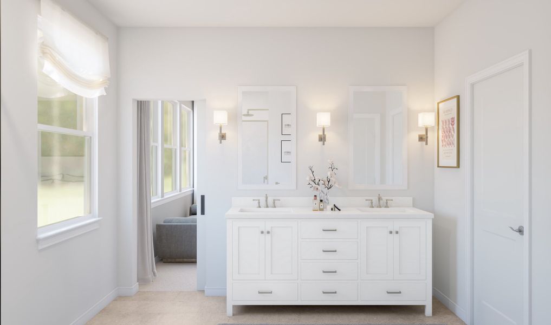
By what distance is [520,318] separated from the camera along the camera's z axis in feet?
7.88

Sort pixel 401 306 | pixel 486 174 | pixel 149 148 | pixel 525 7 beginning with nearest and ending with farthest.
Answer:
pixel 525 7 → pixel 486 174 → pixel 401 306 → pixel 149 148

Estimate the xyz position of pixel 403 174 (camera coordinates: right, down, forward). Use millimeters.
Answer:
(1367, 125, 3682)

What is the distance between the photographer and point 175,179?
20.2ft

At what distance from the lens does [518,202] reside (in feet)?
7.94

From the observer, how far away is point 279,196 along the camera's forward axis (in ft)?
12.2

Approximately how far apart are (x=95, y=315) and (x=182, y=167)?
3741 millimetres

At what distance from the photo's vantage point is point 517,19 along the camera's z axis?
243cm

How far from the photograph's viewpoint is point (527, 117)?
229 cm

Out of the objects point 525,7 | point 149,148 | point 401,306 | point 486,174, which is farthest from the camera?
point 149,148

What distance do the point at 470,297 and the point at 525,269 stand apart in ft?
2.74

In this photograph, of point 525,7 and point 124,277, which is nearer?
point 525,7

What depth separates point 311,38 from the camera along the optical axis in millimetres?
3705

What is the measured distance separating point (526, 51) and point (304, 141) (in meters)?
2.02

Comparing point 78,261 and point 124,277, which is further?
point 124,277

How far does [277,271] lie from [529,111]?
232cm

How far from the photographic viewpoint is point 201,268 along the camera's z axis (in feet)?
12.5

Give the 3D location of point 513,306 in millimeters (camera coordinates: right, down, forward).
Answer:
(1717, 1036, 2480)

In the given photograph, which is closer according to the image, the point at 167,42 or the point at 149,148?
the point at 167,42

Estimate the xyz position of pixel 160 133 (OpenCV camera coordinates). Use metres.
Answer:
(-1.79, -0.45, 5.37)

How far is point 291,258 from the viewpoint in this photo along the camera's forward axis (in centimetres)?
317

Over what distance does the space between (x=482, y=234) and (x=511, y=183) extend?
1.90ft

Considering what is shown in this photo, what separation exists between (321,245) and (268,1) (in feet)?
7.44
